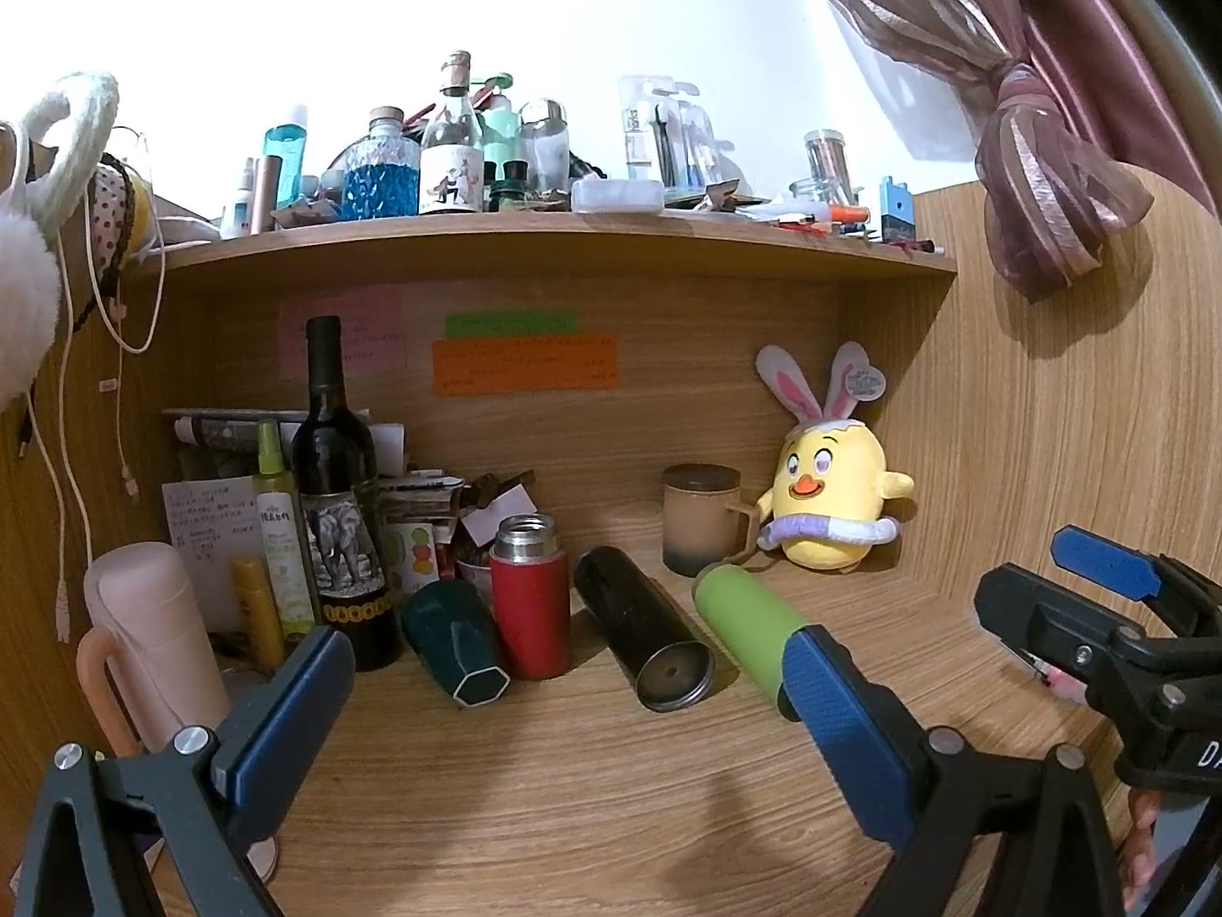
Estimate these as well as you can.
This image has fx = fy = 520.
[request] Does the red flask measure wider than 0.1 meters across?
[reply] no
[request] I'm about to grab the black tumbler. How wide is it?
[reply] 0.059 meters
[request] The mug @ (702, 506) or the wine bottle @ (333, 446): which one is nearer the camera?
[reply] the wine bottle
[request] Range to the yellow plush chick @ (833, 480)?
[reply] 0.516 meters
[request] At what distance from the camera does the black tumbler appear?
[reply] 0.351 meters
